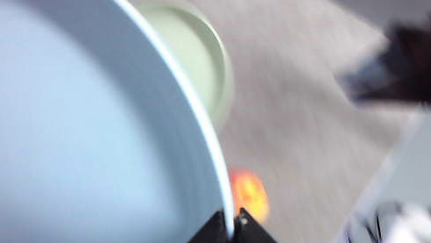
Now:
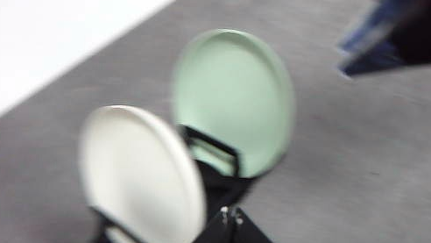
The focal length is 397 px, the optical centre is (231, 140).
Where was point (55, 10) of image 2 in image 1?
out of view
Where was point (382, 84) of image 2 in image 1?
[289, 90]
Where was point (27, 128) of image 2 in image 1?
out of view
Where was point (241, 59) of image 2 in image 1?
[183, 33]
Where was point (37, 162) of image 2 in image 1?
out of view
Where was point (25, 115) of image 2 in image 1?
out of view
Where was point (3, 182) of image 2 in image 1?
out of view
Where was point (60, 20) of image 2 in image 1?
out of view
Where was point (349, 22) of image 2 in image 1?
[268, 21]
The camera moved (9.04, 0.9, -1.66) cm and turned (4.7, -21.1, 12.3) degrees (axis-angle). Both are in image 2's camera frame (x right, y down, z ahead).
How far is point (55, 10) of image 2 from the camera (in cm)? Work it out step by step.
Same point in image 1: out of view, so can't triangulate
Depth ≈ 79.2 cm
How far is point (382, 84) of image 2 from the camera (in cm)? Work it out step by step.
Same point in image 1: (289, 90)
Lens distortion: small
With the camera's turn undone = (289, 90) rotated by (-4.7, 21.1, -12.3) degrees = (442, 89)
Disparity in x = 442 − 382 = 60 px
Pixels from centre = 442 − 231 = 211 px
Depth = (focal length × move right − pixels from centre × move ahead) / disparity = (397 × 9.04 − 211 × (-1.66)) / 60 = (3588.88 − (-350.26)) / 60 = 3939.14 / 60 = 65.7 cm
